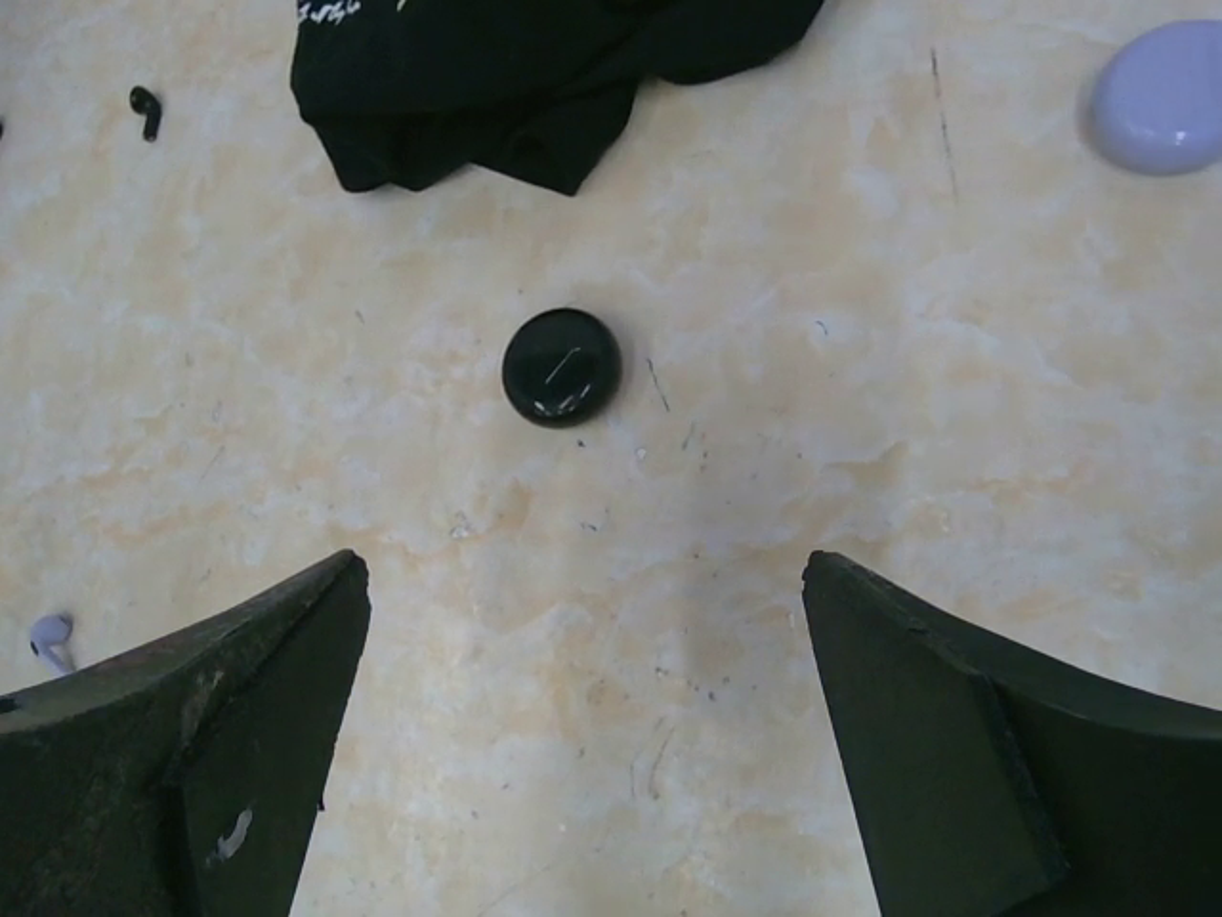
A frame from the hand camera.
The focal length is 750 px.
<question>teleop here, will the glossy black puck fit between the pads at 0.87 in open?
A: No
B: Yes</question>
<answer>A: No</answer>
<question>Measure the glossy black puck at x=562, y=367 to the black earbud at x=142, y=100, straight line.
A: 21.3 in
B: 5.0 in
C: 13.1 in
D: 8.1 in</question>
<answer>C: 13.1 in</answer>
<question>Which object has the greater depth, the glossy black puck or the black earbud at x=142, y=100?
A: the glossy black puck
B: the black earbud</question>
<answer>B: the black earbud</answer>
